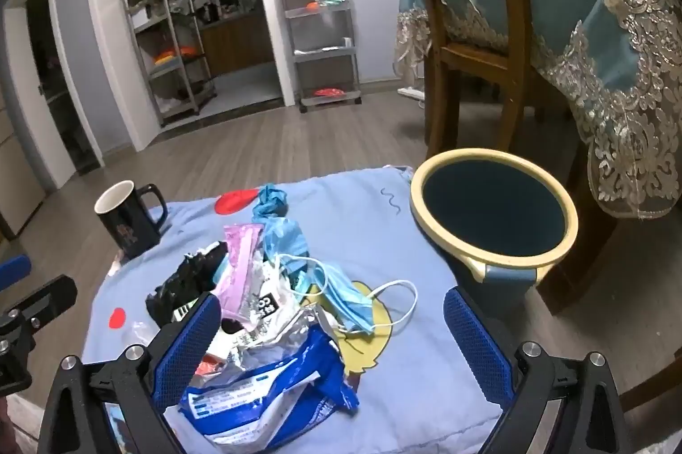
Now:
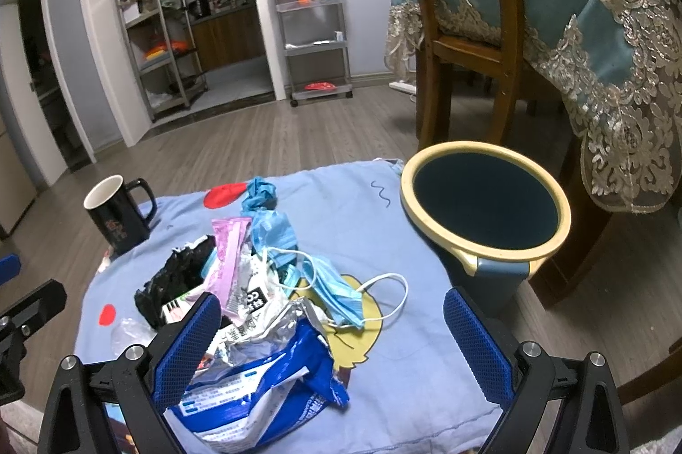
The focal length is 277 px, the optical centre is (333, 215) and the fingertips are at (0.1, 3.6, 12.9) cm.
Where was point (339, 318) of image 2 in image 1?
[350, 324]
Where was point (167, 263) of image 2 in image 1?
[179, 268]
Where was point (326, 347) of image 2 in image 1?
[337, 353]
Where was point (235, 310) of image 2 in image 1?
[247, 315]
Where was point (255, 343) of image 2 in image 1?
[268, 348]
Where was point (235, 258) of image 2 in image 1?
[247, 264]
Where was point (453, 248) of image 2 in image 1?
[462, 255]
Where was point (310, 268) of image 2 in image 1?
[321, 275]
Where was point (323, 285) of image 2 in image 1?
[334, 291]
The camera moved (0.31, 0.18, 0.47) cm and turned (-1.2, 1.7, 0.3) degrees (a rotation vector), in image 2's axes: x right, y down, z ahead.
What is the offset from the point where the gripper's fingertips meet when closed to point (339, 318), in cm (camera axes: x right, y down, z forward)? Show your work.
Same point in image 1: (350, 324)
Lens distortion: small
With the camera's turn undone = (350, 324) rotated by (1.2, -1.7, -0.3) degrees = (342, 317)
Parallax in x = 342 - 339 = 3 px, too small to triangulate
Depth ~ 24.8 cm
Right of the camera ~ 0.6 cm
Down from the camera ~ 9.7 cm
Offset = (right, down, depth) - fingertips = (0.6, 9.7, 24.8) - (0.1, 3.6, 12.9) = (0.5, 6.1, 11.9) cm
Would closing now pinch that exact spot? no
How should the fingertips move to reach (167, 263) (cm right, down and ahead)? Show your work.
Same point in image 1: (179, 268)
Lens distortion: too large to triangulate
Depth ~ 25.0 cm
Right of the camera ~ -17.4 cm
Down from the camera ~ 5.0 cm
Offset = (right, down, depth) - fingertips = (-17.4, 5.0, 25.0) - (0.1, 3.6, 12.9) = (-17.5, 1.4, 12.1) cm
Would closing now pinch that exact spot? no
